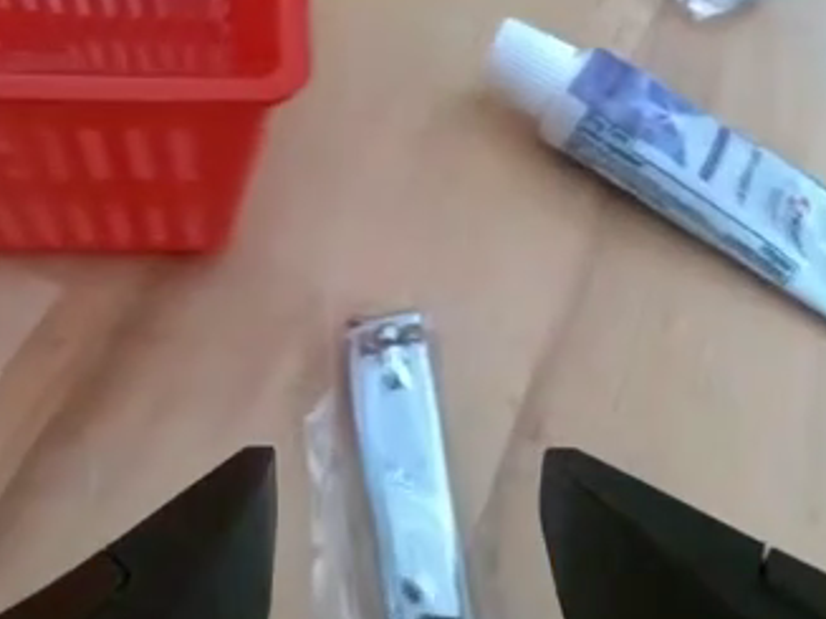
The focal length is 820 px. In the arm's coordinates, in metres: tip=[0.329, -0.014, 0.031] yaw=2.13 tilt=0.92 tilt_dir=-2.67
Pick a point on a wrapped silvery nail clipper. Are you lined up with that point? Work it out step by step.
Wrapped silvery nail clipper: pixel (395, 529)
Going straight down, the gripper lands at: (378, 569)
Gap right in the image ≈ 0.003 m
Gap up in the image ≈ 0.007 m
Image right, in the arm's axes = (cos(yaw), sin(yaw)) = (cos(2.13), sin(2.13)) = (-0.531, 0.848)
Image up, in the arm's axes = (-sin(yaw), cos(yaw)) = (-0.848, -0.531)
Move = gap right · image right + gap up · image up = 0.003 · (-0.531, 0.848) + 0.007 · (-0.848, -0.531) = (-0.008, -0.001) m
New position = tip + move = (0.329, -0.014) + (-0.008, -0.001) = (0.321, -0.015) m
Length of the move = √((-0.008)² + (-0.001)²) = 0.008 m
Lined up (within 0.02 m)? 0.008 < 0.02, so yes
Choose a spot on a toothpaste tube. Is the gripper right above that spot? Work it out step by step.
Toothpaste tube: pixel (693, 160)
Going straight down, the gripper lands at: (378, 569)
Gap right in the image ≈ 0.070 m
Gap up in the image ≈ 0.087 m
Image right, in the arm's axes = (cos(yaw), sin(yaw)) = (cos(2.13), sin(2.13)) = (-0.531, 0.848)
Image up, in the arm's axes = (-sin(yaw), cos(yaw)) = (-0.848, -0.531)
Move = gap right · image right + gap up · image up = 0.070 · (-0.531, 0.848) + 0.087 · (-0.848, -0.531) = (-0.111, 0.013) m
New position = tip + move = (0.329, -0.014) + (-0.111, 0.013) = (0.218, -0.001) m
Length of the move = √((-0.111)² + 0.013²) = 0.112 m
Lined up (within 0.02 m)? 0.112 ≥ 0.02, so no
